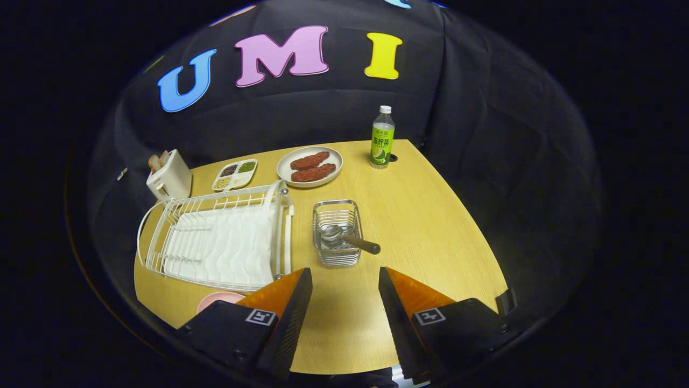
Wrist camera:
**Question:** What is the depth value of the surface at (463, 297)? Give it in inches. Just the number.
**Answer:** 9.1

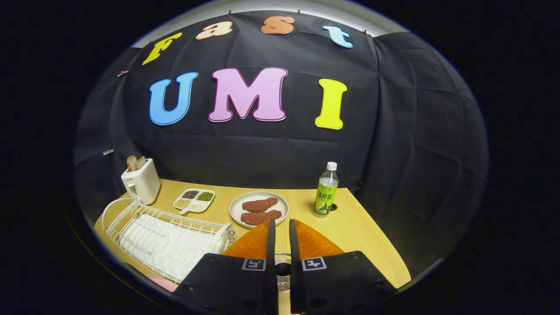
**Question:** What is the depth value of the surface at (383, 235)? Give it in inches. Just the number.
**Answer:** 12.0

